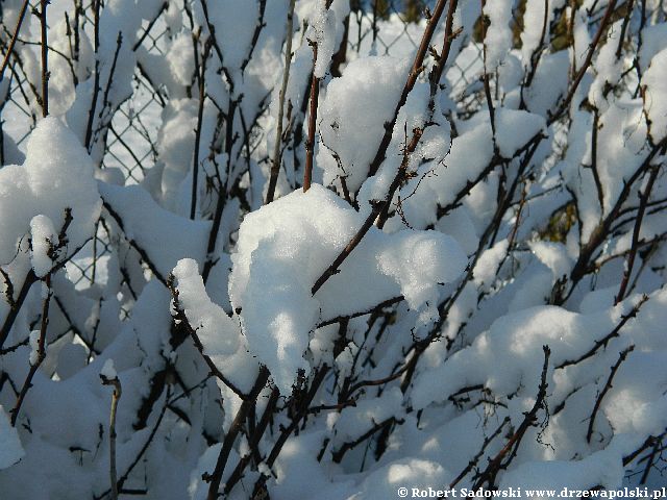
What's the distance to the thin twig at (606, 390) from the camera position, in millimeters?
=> 1133 millimeters
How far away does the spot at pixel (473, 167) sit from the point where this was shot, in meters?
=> 1.172 meters
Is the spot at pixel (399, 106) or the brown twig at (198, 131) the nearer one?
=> The spot at pixel (399, 106)
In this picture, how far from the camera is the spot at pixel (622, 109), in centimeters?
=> 133.5 centimeters
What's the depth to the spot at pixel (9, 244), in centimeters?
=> 88.4 centimeters
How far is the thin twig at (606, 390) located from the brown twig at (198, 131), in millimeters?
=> 574 millimeters
